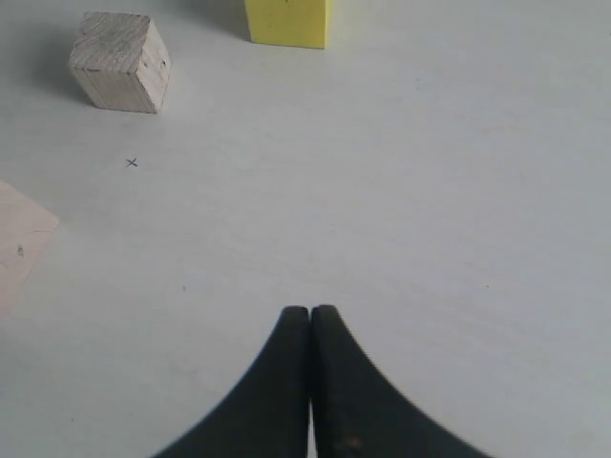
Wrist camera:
[INFO] camera-to-point column 75, row 188 distance: 34.4 cm
[INFO] point column 107, row 50 z distance from camera: 32.8 cm
[INFO] farther one between point column 388, row 240 and point column 394, row 399: point column 388, row 240
